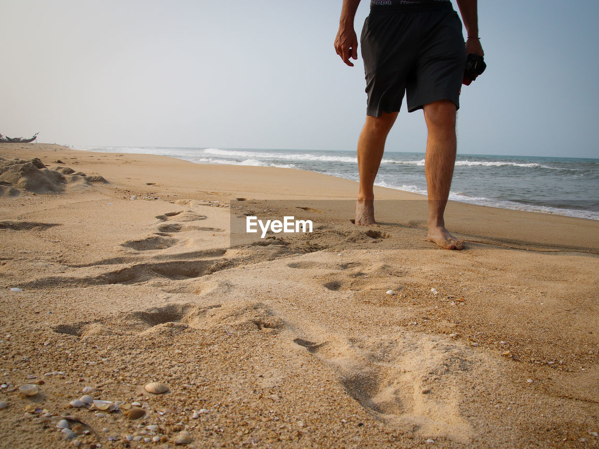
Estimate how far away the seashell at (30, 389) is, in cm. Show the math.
Edges: (19, 391), (39, 387)
Physical span ~ 4.0 cm
Apparent span = sqrt((39 - 19)**2 + (391 - 387)**2) = 20 px
Focal length ~ 390 px
Distance = focal length * physical span / apparent span = 390 * 4.0 / 20 = 78.0 cm
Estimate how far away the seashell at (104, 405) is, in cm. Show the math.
Edges: (92, 402), (114, 404)
Physical span ~ 4.1 cm
Apparent span = sqrt((114 - 92)**2 + (404 - 402)**2) = 22 px
Distance = focal length * physical span / apparent span = 390 * 4.1 / 22 = 72.7 cm
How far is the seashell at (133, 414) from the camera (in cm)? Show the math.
Edges: (123, 413), (146, 413)
Physical span ~ 4.3 cm
Apparent span = 146 - 123 = 23 px
Distance = focal length * physical span / apparent span = 390 * 4.3 / 23 = 72.9 cm
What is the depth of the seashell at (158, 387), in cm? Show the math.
Edges: (144, 388), (169, 388)
Physical span ~ 5.2 cm
Apparent span = 169 - 144 = 25 px
Distance = focal length * physical span / apparent span = 390 * 5.2 / 25 = 81.1 cm
